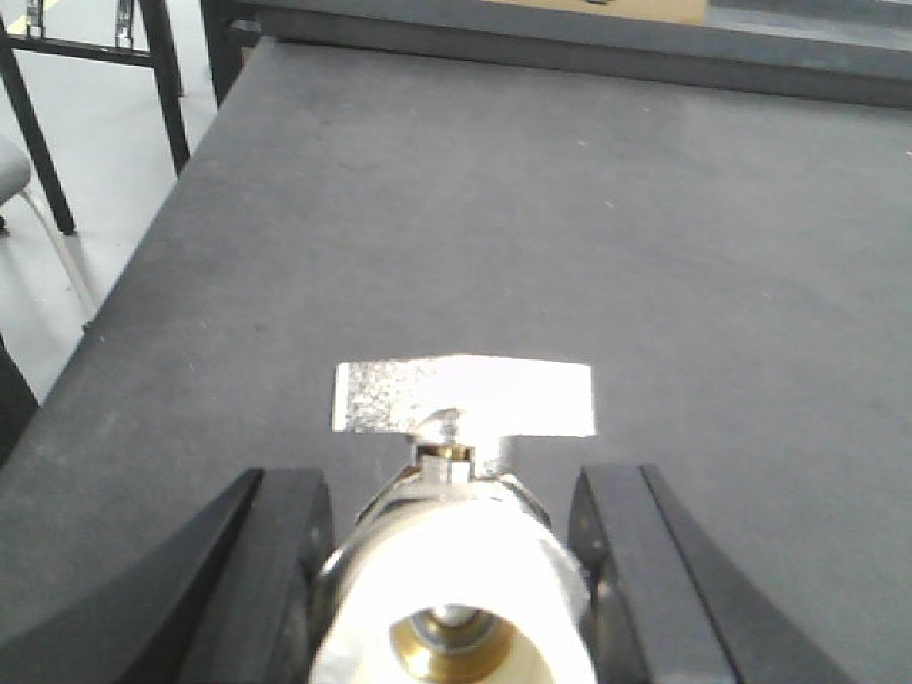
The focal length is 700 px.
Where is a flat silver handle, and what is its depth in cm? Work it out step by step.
Position in the image: (463, 398)
Opposite edges: (335, 400), (592, 400)
Apparent span = 592 - 335 = 257 px
True span ≈ 4.9 cm
Depth = focal length × true span / apparent span = 700 × 4.9 / 257 = 13.3 cm
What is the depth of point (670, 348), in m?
0.582
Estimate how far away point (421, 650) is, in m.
0.109
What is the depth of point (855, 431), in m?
0.522
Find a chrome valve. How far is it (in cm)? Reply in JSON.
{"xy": [453, 547], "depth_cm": 9.5}
